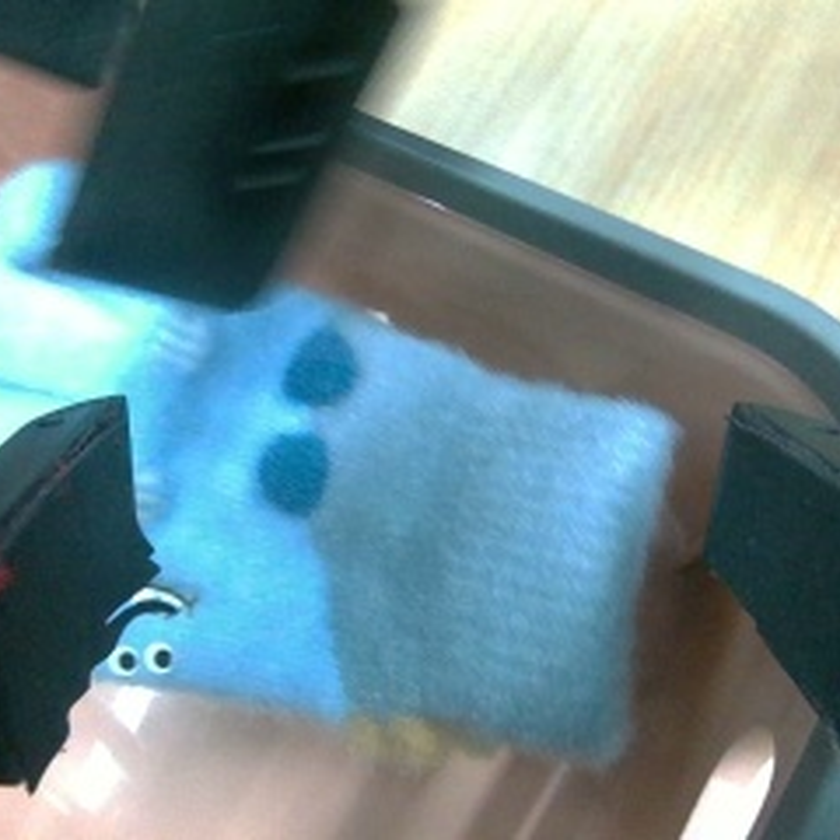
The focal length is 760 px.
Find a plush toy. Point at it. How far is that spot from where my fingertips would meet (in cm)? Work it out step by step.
Where the fingertips would meet: at (422, 464), depth ≈ 11.2 cm
Plush toy: at (400, 502), depth ≈ 12.6 cm
Forward = object depth − fingertip depth = 12.6 − 11.2 = 1.4 cm
Right of the fingertips ≈ -0.2 cm
Down from the fingertips ≈ 0.7 cm
Total distance = √(forward² + right² + down²) = √(1.4² + (-0.2)² + 0.7²) = 1.6 cm
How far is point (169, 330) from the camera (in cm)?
13.0
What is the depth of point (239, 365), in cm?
13.2
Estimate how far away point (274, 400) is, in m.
0.130
